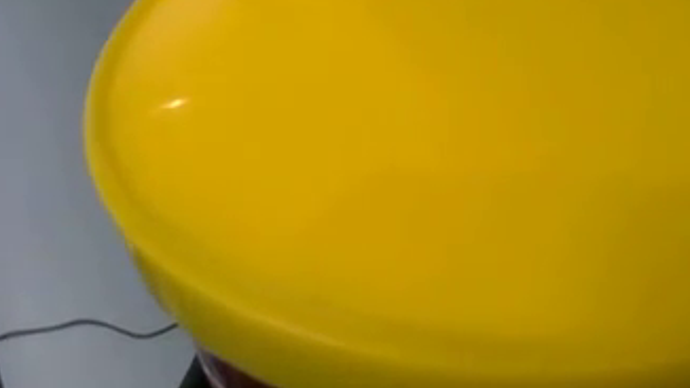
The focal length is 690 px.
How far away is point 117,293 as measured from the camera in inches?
56.57

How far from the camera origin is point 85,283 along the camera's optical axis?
4.797ft

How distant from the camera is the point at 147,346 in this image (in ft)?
4.43

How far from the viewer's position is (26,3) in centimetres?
212.0

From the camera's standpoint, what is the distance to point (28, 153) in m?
1.72

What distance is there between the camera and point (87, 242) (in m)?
1.53

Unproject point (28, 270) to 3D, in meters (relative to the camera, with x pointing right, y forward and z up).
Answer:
(-0.677, 1.499, -0.165)

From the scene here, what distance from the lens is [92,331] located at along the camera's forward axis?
1.39m

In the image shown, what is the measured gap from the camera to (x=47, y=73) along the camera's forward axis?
6.242 feet

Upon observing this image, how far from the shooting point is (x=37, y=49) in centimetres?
197.4
